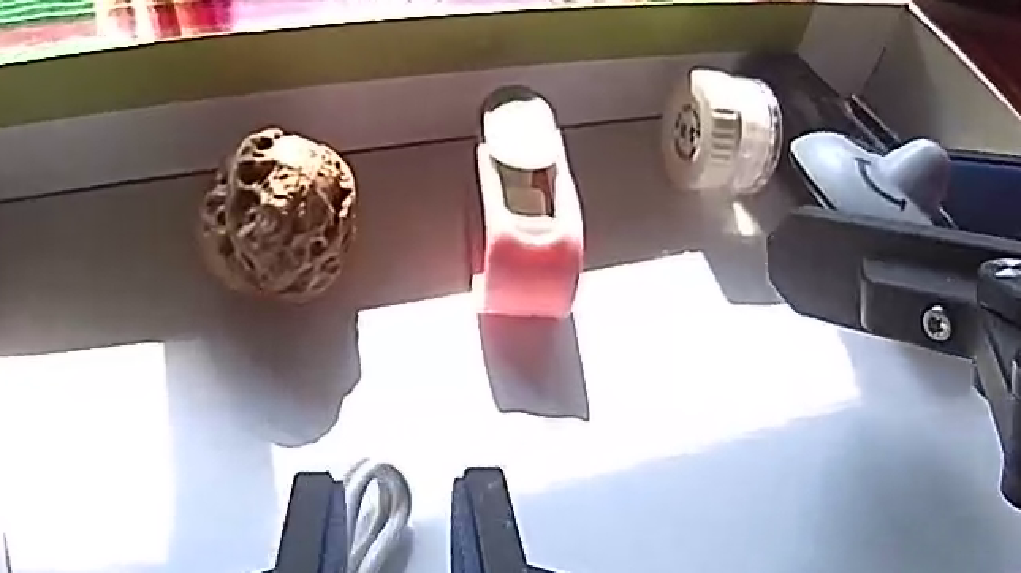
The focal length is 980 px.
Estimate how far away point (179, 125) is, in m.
0.19
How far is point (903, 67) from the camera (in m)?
0.24
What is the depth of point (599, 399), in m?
0.18
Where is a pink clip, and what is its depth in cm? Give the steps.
Pixel: (521, 163)
Edges: (478, 207), (580, 207)
Size in the image = 580 − 478 = 102 px
True size ≈ 1.9 cm
Depth = focal length × true size / size in the image = 980 × 1.9 / 102 = 18.3 cm
